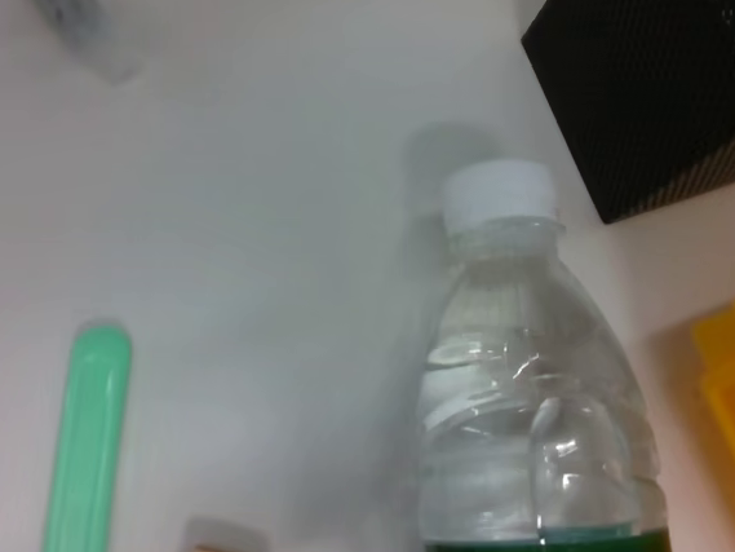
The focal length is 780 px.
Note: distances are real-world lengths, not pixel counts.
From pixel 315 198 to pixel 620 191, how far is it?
3.66 inches

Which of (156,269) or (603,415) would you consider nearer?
(603,415)

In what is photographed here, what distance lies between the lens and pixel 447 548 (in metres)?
0.177

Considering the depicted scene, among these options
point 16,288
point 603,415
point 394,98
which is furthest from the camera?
point 394,98

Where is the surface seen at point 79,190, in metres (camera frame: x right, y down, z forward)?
(-0.084, -0.025, 0.230)

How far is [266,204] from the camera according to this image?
0.238 meters

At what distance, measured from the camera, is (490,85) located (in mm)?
261

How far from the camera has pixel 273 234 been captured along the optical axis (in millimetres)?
236

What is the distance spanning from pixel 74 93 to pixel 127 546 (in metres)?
0.132

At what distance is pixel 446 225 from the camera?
0.737ft

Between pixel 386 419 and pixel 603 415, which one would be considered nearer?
pixel 603 415

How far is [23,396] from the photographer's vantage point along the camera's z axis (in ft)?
0.702

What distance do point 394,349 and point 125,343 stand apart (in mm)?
77

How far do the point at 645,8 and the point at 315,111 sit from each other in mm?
101

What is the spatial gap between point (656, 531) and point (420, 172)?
12.6 cm

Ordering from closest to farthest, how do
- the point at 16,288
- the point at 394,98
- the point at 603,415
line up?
the point at 603,415 → the point at 16,288 → the point at 394,98

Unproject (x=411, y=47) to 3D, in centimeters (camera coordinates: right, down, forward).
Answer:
(1.5, -7.6, 26.0)

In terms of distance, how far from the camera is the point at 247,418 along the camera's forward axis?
0.222 meters

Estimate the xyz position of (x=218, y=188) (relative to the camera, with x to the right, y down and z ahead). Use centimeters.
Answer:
(-4.5, -2.7, 23.7)

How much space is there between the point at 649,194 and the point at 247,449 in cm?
13.6

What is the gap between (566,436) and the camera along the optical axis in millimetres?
175

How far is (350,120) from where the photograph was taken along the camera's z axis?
25.0 centimetres

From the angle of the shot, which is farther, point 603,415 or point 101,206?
point 101,206
